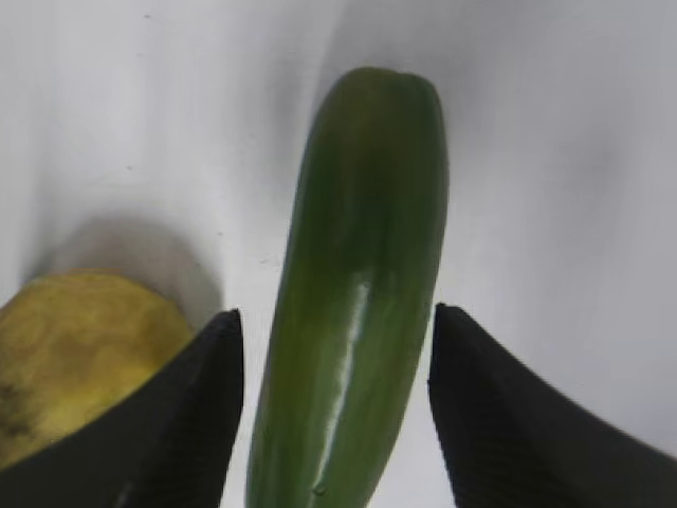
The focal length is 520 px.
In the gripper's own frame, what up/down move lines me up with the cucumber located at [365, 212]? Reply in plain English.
The TCP, moving up or down in the gripper's own frame to center on the cucumber located at [365, 212], needs to go 22 mm up.
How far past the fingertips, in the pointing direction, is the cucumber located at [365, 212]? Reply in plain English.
Along the tool axis, the cucumber located at [365, 212] sits beyond the tool tip by 28 mm.
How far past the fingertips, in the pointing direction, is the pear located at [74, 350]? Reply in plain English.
Along the tool axis, the pear located at [74, 350] sits beyond the tool tip by 15 mm.
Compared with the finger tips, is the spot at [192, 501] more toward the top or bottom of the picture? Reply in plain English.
The spot at [192, 501] is closer to the bottom edge than the finger tips.
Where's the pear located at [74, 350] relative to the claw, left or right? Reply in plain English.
Relative to my fingers, the pear located at [74, 350] is on my left.
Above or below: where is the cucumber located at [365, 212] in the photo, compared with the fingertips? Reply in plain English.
The cucumber located at [365, 212] appears above the fingertips in the photo.
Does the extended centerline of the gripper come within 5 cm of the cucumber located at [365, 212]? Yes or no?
Yes.
